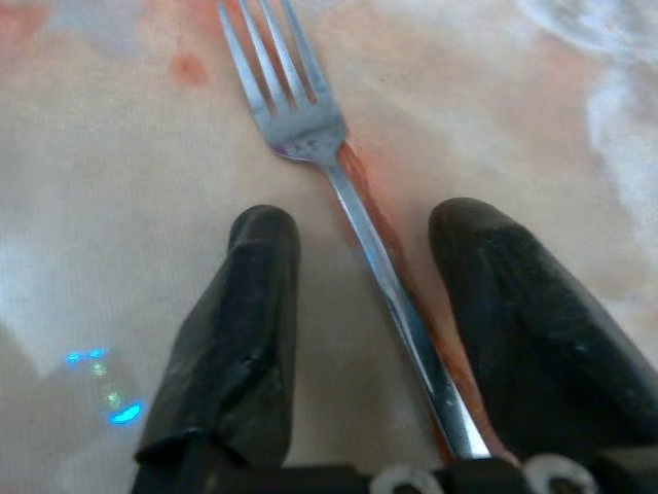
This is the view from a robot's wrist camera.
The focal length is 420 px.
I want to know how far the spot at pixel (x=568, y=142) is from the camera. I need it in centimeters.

Approximately 12.9 cm.

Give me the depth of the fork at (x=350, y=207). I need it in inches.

4.5 in from the camera.

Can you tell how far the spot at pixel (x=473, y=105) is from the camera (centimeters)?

About 13.0 cm.

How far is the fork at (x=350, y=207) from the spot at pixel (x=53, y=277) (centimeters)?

Roughly 7.8 cm in a straight line.

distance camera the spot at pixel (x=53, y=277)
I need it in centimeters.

The camera is 10.3 cm from the spot at pixel (x=53, y=277).

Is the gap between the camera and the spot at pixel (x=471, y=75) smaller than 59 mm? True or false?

false

